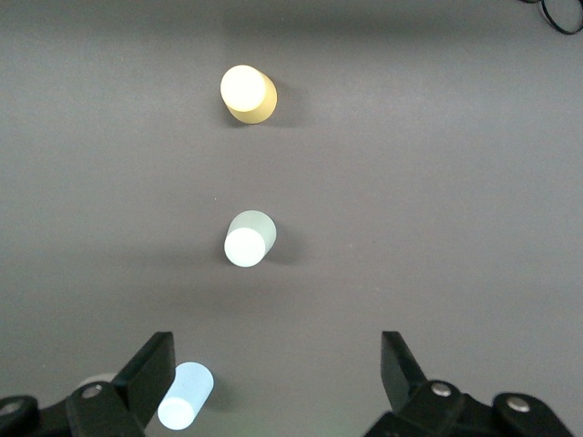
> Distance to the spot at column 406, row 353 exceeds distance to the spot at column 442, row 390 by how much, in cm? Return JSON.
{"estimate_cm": 2.6}
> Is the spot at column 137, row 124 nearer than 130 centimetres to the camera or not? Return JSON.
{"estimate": true}
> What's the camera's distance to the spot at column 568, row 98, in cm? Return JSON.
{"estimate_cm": 52.0}
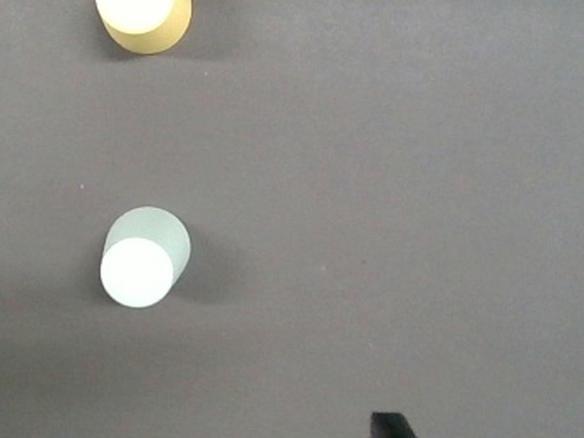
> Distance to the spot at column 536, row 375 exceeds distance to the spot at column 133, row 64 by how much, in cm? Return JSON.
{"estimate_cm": 9.5}
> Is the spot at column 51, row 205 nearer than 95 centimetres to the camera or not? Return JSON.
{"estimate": true}
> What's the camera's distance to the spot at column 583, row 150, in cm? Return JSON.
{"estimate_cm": 60.3}
